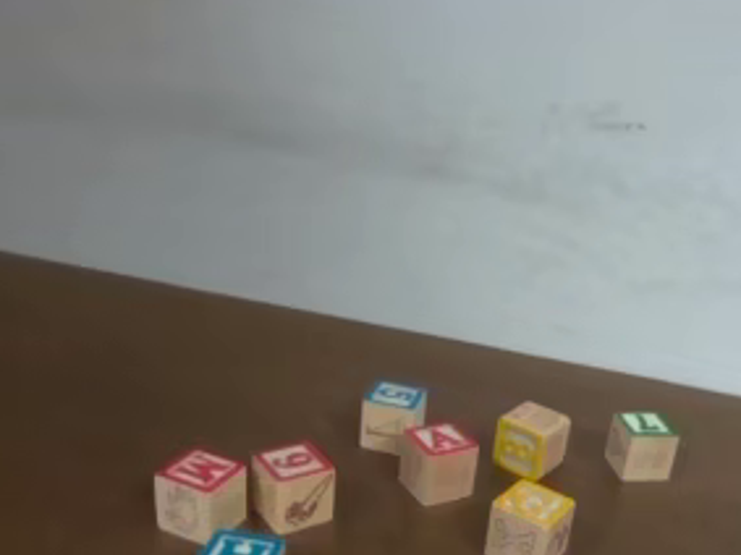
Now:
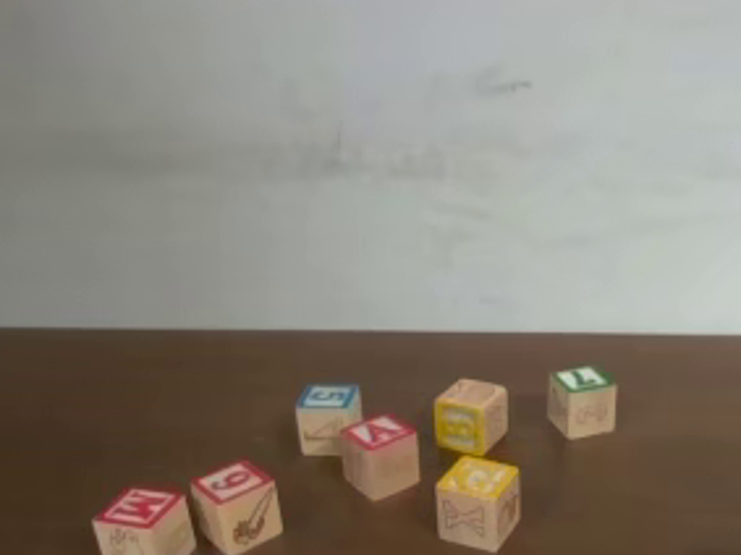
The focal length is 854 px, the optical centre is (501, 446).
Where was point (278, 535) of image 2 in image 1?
[328, 522]
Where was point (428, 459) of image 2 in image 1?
[482, 474]
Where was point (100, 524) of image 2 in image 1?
[161, 479]
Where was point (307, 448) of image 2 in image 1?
[366, 442]
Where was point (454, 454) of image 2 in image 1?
[510, 474]
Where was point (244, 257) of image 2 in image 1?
[333, 244]
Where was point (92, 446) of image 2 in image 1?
[158, 400]
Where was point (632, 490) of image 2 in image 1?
[679, 543]
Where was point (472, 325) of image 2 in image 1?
[541, 350]
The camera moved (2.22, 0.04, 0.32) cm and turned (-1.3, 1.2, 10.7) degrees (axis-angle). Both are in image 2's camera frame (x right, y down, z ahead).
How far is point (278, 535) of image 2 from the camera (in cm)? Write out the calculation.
Same point in image 1: (328, 522)
Lens distortion: small
Without the rotation = (328, 522) rotated by (1.3, -1.2, -10.7) degrees = (325, 535)
Shift in x = 325 - 278 = 47 px
Pixels from centre = 325 - 501 = -176 px
Depth = (focal length * move right - pixels from centre * move ahead) / shift = (854 * 2.22 - (-176) * 0.32) / 47 = (1895.88 - (-56.32)) / 47 = 1952.2 / 47 = 41.5 cm
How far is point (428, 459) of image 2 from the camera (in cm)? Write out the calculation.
Same point in image 1: (482, 474)
Lens distortion: small
Without the rotation = (482, 474) rotated by (1.3, -1.2, -10.7) degrees = (468, 459)
Shift in x = 468 - 428 = 40 px
Pixels from centre = 468 - 501 = -33 px
Depth = (focal length * move right - pixels from centre * move ahead) / shift = (854 * 2.22 - (-33) * 0.32) / 40 = (1895.88 - (-10.56)) / 40 = 1906.44 / 40 = 47.7 cm
